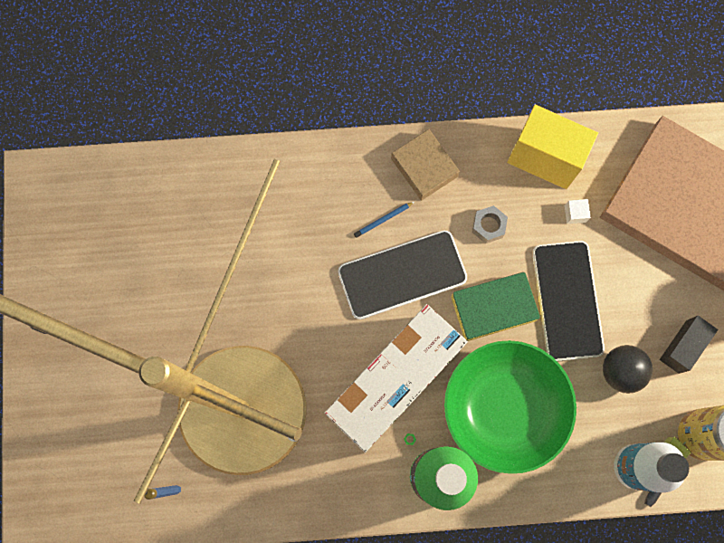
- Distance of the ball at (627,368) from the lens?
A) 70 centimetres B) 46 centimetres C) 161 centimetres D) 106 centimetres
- D) 106 centimetres
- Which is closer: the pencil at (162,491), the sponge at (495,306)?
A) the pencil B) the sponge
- A) the pencil
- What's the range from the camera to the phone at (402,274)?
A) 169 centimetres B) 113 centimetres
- B) 113 centimetres
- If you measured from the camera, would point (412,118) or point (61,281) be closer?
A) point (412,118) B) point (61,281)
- B) point (61,281)
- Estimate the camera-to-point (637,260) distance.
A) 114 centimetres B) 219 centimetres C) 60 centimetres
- A) 114 centimetres
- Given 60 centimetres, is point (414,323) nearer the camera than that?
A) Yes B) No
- B) No
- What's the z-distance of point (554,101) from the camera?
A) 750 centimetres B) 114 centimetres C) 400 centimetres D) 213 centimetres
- D) 213 centimetres
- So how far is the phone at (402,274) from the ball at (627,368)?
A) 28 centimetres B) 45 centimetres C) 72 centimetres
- A) 28 centimetres
